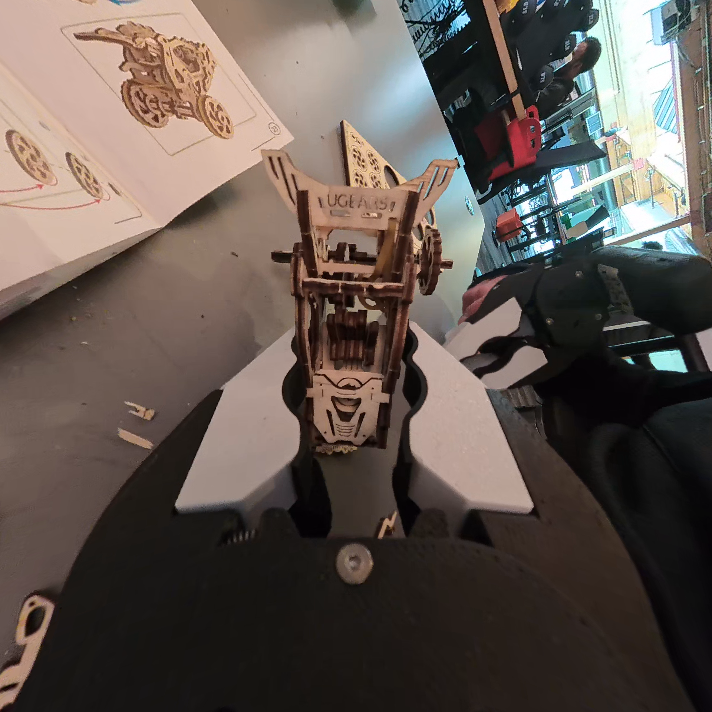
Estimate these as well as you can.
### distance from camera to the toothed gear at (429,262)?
12.1 centimetres

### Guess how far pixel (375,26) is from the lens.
36.8 centimetres

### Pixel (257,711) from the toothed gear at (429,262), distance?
12.5 centimetres

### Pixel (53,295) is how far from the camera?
9.6 centimetres

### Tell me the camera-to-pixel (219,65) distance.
14.0 centimetres

